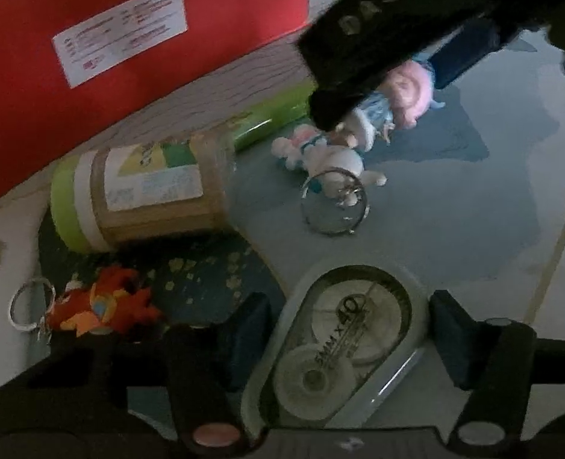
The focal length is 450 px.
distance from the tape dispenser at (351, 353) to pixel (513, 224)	10.3 cm.
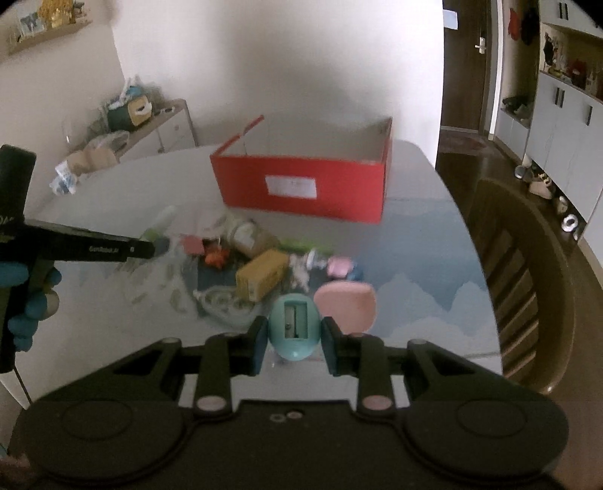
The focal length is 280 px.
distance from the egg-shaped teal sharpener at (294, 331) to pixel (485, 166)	247.6 cm.
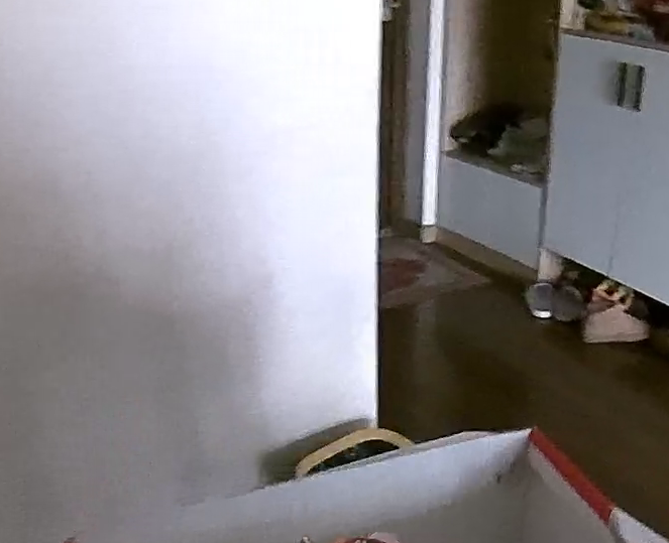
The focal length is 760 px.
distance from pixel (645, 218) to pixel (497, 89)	104.5 cm.
